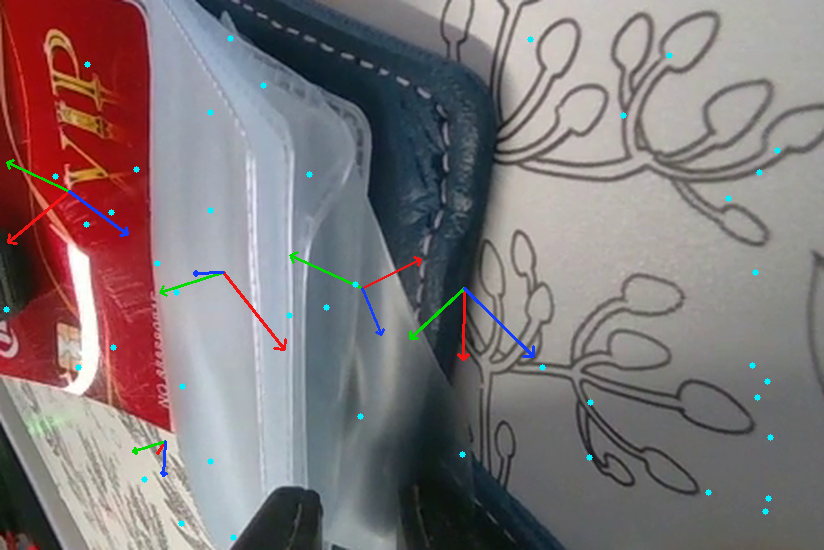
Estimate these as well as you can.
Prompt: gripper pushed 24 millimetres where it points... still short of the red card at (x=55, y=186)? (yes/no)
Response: Yes.

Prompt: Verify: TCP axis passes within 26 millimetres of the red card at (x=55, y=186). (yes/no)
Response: No.

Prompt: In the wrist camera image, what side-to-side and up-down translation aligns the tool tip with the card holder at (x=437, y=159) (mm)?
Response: The offset is 6 millimetres right and 48 millimetres up.

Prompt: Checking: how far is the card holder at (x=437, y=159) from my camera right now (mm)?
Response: The depth is 73 millimetres.

